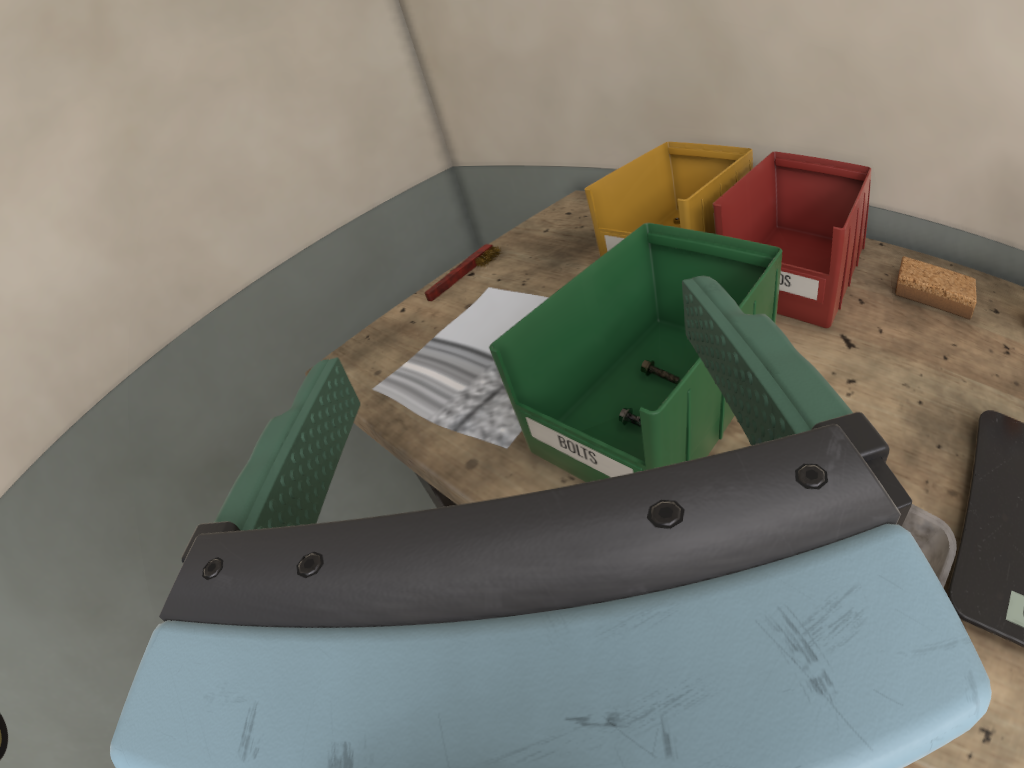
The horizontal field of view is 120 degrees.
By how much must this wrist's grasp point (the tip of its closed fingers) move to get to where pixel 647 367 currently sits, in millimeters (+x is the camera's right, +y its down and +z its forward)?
(134, -4, 317)

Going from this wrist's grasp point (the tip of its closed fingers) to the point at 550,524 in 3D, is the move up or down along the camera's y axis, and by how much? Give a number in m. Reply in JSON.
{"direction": "down", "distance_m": 0.031}

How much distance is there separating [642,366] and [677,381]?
3.9 centimetres

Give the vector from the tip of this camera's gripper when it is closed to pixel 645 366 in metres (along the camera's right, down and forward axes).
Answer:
(0.133, -0.005, 0.320)

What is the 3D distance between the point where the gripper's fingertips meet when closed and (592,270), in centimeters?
30.3

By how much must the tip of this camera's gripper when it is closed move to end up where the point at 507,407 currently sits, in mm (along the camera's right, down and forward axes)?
(-4, 37, 351)

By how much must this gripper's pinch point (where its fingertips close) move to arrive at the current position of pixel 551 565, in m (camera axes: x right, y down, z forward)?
(0.005, 0.034, -0.096)

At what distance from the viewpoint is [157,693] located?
0.152ft

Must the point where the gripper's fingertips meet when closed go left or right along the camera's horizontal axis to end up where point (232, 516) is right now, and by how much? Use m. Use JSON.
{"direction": "left", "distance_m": 0.063}

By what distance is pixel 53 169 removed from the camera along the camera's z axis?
1.792 ft

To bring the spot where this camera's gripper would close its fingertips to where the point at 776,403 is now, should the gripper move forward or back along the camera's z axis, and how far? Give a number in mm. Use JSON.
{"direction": "back", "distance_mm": 65}

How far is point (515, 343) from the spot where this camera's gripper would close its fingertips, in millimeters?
239

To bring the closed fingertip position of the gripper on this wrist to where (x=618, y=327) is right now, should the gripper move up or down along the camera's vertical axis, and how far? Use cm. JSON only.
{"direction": "up", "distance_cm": 4.5}

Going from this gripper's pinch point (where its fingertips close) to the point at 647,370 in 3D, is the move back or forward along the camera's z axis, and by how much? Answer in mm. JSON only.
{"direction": "forward", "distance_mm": 318}

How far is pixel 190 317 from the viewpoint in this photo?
0.851 m

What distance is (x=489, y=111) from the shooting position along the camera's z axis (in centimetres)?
97.5

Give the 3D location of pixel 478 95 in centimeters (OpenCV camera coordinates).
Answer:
(-7.5, -64.5, 96.2)

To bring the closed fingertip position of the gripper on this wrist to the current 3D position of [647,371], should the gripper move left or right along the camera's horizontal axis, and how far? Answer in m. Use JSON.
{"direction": "right", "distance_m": 0.135}
